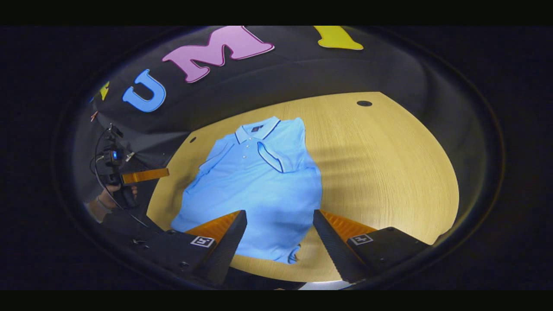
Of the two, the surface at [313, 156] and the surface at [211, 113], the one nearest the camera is the surface at [313, 156].
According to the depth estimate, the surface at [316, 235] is 20.1 cm from the camera.
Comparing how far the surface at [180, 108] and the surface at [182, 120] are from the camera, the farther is the surface at [182, 120].
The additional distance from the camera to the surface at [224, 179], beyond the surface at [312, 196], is 11.9 cm.
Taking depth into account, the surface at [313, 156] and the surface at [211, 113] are 58.7 cm apart.
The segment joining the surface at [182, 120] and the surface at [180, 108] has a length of 11.3 cm.
